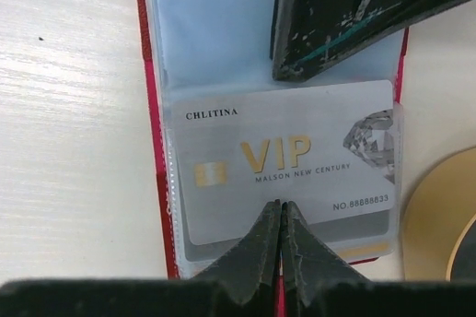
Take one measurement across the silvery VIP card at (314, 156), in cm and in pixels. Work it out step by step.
True size ≈ 8.4 cm
Edge pixels: (178, 174), (393, 147)
Apparent size = √((393 − 178)² + (174 − 147)²) = 217 px
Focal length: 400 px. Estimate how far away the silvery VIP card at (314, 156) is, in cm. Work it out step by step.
Depth = focal length × true size ÷ apparent size = 400 × 8.4 ÷ 217 = 15.5 cm
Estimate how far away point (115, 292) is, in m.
0.03
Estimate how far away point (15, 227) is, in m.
0.15
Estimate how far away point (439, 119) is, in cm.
18.6
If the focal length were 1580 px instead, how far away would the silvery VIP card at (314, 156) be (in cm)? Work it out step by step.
Depth = focal length × true size ÷ apparent size = 1580 × 8.4 ÷ 217 = 61.2 cm
